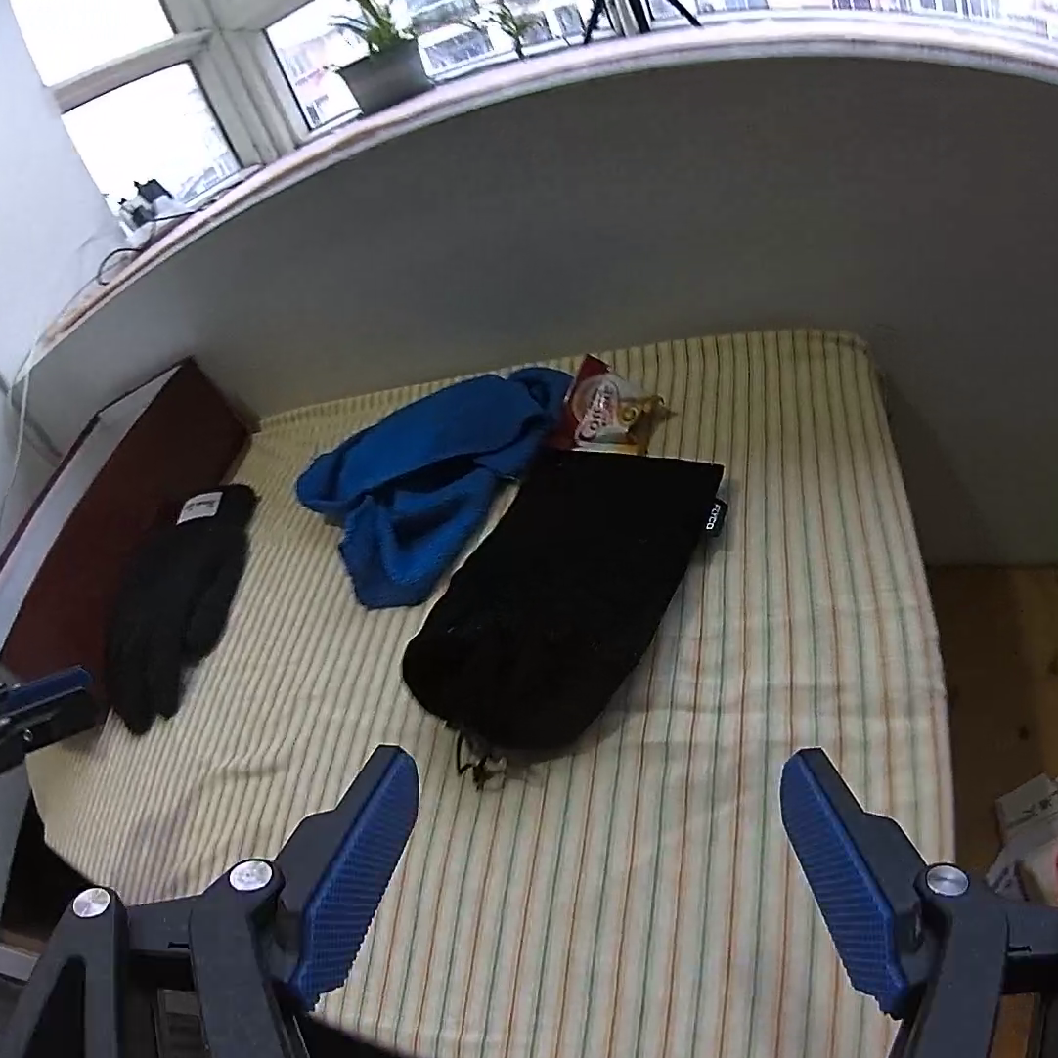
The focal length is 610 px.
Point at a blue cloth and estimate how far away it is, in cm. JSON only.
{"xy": [407, 488], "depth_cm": 32.2}
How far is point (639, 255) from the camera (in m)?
0.318
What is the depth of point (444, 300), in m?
0.361
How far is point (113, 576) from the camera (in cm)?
34.0
